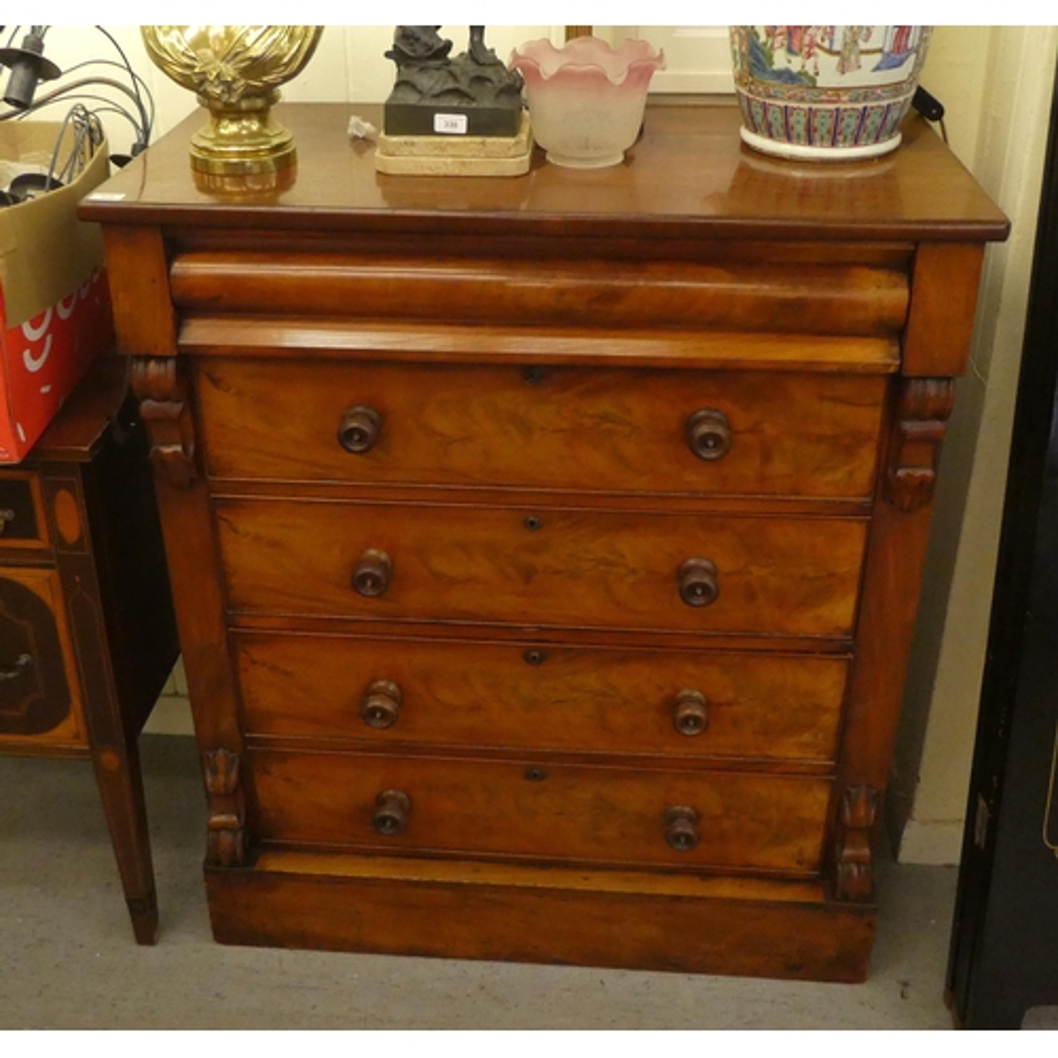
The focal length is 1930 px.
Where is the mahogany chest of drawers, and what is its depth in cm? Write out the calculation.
Location: (546, 532)
Edges: (534, 170), (572, 957)
Size in the image = sqrt((572 - 534)^2 + (957 - 170)^2) = 788 px
Actual size: about 107.8 cm
Distance from the camera = focal length * actual size / size in the image = 1930 * 107.8 / 788 = 264.0 cm
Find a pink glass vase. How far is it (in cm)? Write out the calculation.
Location: (587, 96)
Edges: (534, 125), (663, 58)
Size in the image = sqrt((663 - 534)^2 + (125 - 58)^2) = 145 px
Actual size: about 19.2 cm
Distance from the camera = focal length * actual size / size in the image = 1930 * 19.2 / 145 = 255.6 cm
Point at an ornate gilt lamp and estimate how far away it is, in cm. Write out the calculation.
Location: (235, 89)
Edges: (212, 26), (265, 172)
Size in the image = sqrt((265 - 212)^2 + (172 - 26)^2) = 155 px
Actual size: about 20.3 cm
Distance from the camera = focal length * actual size / size in the image = 1930 * 20.3 / 155 = 252.8 cm
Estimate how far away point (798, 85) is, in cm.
251.2
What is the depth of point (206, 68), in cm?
251.3
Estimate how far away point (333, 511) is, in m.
2.659
